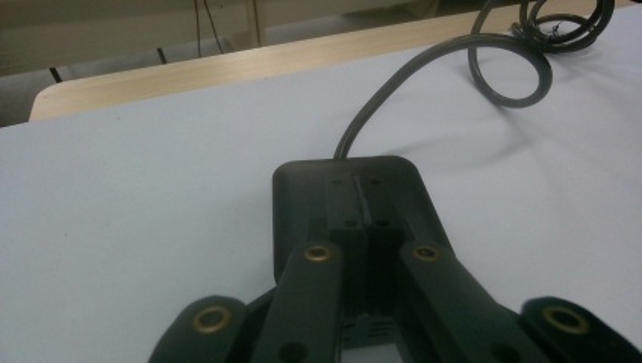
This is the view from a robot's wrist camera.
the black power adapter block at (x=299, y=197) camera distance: 3.9 in
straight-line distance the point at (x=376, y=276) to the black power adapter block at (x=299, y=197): 1.3 in
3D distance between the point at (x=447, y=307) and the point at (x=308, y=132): 7.6 in
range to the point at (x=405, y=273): 2.8 in
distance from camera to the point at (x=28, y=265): 6.6 in
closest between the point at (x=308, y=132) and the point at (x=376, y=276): the point at (x=376, y=276)
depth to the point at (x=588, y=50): 13.3 in
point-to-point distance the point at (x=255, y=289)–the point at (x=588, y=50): 15.9 in
